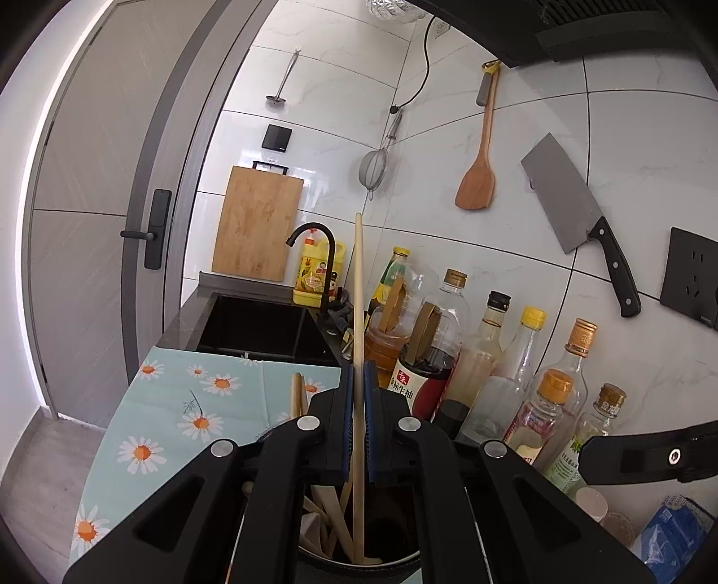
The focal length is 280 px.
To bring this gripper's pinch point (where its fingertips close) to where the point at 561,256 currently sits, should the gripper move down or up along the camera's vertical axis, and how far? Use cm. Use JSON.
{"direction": "up", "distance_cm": 9.5}

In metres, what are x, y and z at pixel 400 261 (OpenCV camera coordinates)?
(0.088, -0.087, 0.611)

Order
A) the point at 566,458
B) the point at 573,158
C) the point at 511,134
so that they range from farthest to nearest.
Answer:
the point at 511,134 > the point at 573,158 > the point at 566,458

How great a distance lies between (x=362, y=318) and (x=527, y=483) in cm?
10.9

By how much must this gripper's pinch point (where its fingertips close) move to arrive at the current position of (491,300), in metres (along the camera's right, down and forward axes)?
(0.180, -0.035, 0.222)

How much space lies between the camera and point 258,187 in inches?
31.93

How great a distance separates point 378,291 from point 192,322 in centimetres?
44.6

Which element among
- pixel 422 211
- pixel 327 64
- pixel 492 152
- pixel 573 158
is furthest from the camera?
pixel 327 64

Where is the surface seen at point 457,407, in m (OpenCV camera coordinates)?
(0.142, 0.158, 0.371)

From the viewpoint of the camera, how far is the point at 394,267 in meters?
0.61

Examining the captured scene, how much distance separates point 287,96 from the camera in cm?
75.3

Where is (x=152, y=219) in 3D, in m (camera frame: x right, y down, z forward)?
(-0.713, -0.278, 0.722)

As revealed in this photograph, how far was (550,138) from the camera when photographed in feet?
0.96

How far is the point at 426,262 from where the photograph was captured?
1.961 feet

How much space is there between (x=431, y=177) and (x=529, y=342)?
1.566 ft

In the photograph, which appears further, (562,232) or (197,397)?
(197,397)

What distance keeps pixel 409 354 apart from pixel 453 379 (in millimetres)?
79

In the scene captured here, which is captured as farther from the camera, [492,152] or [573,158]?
[492,152]

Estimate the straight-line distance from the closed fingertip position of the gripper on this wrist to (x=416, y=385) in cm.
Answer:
30.7

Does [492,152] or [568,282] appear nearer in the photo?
[568,282]

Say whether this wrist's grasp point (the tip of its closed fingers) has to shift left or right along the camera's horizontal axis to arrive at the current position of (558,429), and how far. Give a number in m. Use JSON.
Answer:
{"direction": "right", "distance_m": 0.220}

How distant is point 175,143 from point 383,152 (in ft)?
2.36

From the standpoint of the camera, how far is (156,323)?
83.4 cm

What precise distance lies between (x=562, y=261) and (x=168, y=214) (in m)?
1.06

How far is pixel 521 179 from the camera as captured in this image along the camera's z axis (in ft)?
1.22

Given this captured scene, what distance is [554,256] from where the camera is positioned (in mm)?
315

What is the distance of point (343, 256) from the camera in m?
0.96
